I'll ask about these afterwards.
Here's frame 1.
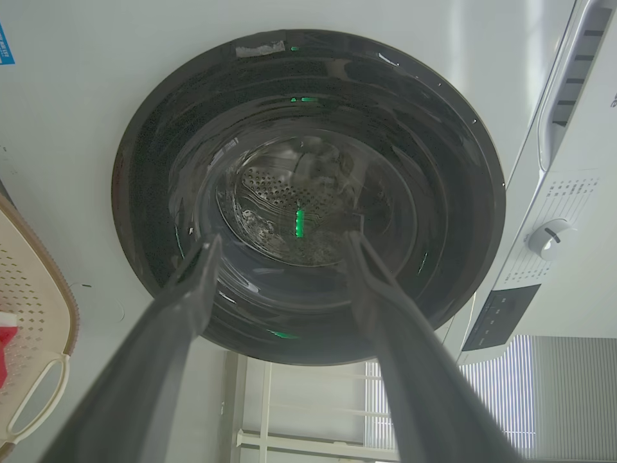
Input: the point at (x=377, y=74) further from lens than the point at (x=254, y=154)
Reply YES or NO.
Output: NO
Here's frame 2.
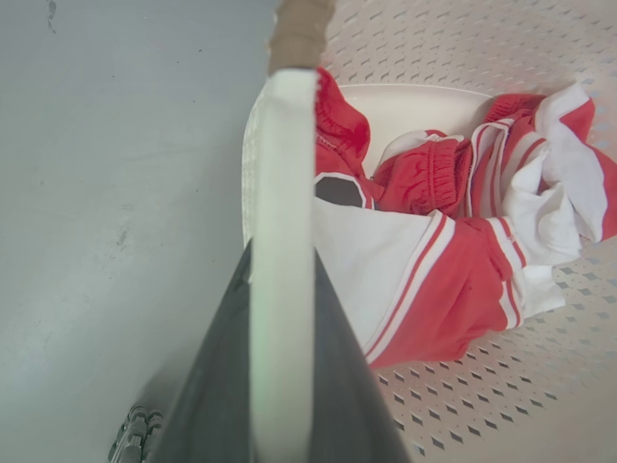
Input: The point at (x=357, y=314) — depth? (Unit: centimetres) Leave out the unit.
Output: 20.2
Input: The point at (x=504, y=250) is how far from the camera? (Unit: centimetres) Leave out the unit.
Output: 24.1
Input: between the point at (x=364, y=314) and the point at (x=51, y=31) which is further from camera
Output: point at (x=51, y=31)
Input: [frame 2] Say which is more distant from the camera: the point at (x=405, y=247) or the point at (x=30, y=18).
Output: point at (x=30, y=18)
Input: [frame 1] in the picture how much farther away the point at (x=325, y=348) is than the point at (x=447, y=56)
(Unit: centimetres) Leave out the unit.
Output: 20.8
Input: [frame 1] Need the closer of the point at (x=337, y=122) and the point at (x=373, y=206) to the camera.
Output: point at (x=337, y=122)
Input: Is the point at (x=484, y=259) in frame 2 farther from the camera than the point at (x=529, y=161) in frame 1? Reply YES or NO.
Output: NO
